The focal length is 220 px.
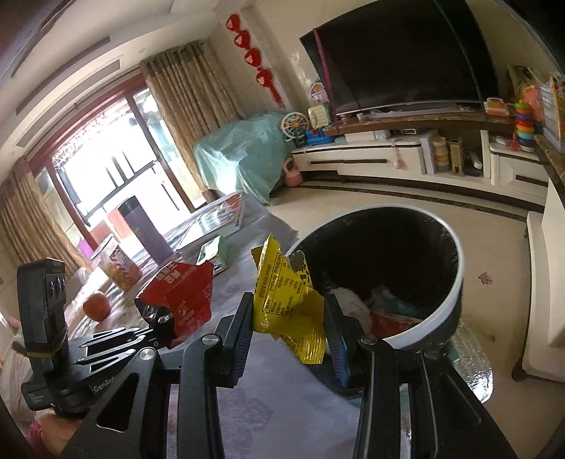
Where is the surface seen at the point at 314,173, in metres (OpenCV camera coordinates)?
(0.221, -0.561, 1.668)

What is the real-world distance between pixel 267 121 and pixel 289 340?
1.891 m

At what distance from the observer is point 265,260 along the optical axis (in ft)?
0.387

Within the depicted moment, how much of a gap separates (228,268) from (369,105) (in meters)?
1.394

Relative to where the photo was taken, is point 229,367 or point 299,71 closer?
point 229,367

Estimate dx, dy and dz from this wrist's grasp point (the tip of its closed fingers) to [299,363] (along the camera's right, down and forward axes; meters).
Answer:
(0.010, 0.063, 0.033)

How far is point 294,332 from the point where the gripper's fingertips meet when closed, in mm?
20

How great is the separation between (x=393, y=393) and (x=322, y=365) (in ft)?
0.392

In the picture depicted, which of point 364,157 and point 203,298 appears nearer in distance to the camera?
point 203,298

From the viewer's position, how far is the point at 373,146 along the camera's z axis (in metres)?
1.089

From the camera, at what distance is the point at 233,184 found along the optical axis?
171.1cm

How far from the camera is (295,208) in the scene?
57.82 inches

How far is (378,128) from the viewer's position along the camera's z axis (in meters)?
1.003

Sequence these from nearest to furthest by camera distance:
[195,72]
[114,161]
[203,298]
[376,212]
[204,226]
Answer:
[203,298], [376,212], [204,226], [195,72], [114,161]

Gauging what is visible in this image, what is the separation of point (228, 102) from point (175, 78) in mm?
712

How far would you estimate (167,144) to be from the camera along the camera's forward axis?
75.34 inches

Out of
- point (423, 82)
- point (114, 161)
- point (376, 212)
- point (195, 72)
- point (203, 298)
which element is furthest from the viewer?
point (114, 161)

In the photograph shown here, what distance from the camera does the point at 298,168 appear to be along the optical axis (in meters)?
1.736

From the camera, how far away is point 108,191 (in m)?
2.229

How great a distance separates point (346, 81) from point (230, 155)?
1.066 meters

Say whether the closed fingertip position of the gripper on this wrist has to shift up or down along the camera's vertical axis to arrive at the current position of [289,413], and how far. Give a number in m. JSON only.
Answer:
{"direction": "down", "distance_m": 0.093}

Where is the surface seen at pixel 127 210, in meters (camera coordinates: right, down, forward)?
(-0.369, -0.077, 0.401)

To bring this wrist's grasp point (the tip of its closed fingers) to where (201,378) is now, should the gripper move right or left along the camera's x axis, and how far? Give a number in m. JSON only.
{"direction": "left", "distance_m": 0.028}

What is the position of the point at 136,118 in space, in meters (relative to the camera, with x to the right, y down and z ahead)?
(-1.620, -1.349, 1.623)

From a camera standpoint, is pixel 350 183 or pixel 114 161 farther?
pixel 114 161

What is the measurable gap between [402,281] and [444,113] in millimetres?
1071

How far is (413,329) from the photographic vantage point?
0.119 m
